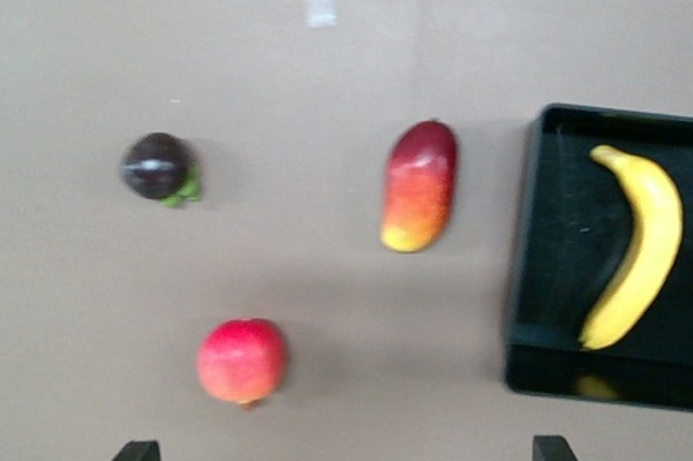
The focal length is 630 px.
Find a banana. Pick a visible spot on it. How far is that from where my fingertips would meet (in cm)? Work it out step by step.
Where the fingertips would meet: pixel (351, 452), depth ≈ 16.4 cm
Banana: pixel (653, 196), depth ≈ 54.1 cm
Ahead = object depth − fingertip depth = 54.1 − 16.4 = 37.7 cm
Right of the fingertips ≈ 23.8 cm
Down from the fingertips ≈ -7.9 cm
Total distance = √(ahead² + right² + down²) = √(37.7² + 23.8² + (-7.9)²) = 45.3 cm
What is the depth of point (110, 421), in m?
0.653
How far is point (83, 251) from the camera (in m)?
0.627
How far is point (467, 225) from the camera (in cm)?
60.7
